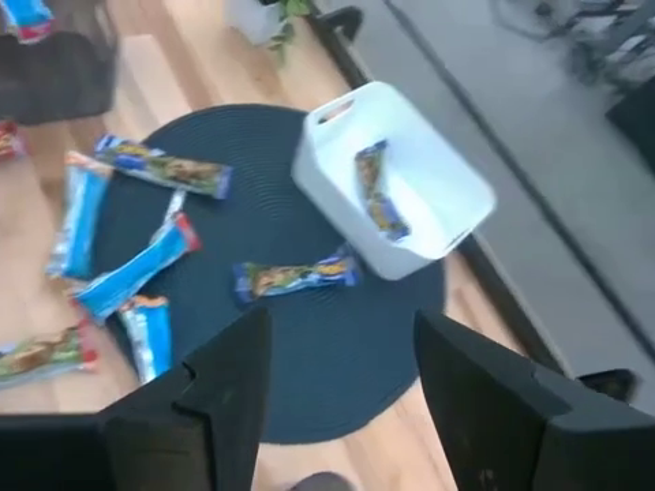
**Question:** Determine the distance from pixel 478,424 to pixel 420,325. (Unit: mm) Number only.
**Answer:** 29

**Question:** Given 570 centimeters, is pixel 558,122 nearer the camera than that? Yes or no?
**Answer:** Yes

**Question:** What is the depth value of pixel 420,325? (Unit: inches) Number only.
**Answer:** 4.1

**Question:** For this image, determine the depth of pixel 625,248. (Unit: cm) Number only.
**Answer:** 207.8

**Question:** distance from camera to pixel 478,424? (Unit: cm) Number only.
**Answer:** 7.7

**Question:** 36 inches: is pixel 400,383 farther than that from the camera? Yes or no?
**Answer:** No

